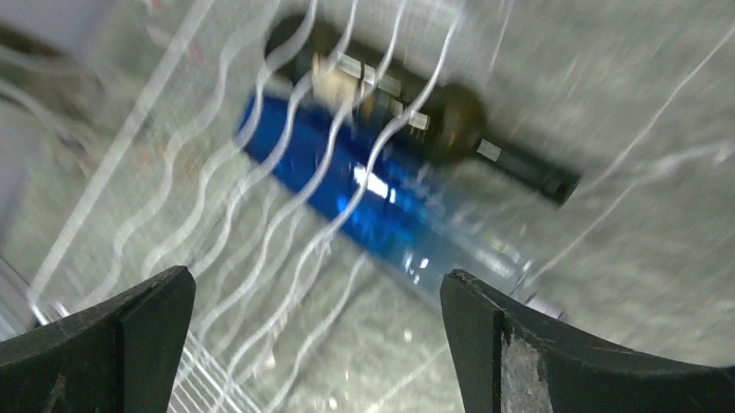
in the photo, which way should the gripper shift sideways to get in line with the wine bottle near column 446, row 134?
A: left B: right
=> B
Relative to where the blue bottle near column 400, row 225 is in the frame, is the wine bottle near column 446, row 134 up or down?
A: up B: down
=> A
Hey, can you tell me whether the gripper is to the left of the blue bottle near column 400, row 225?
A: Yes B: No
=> A
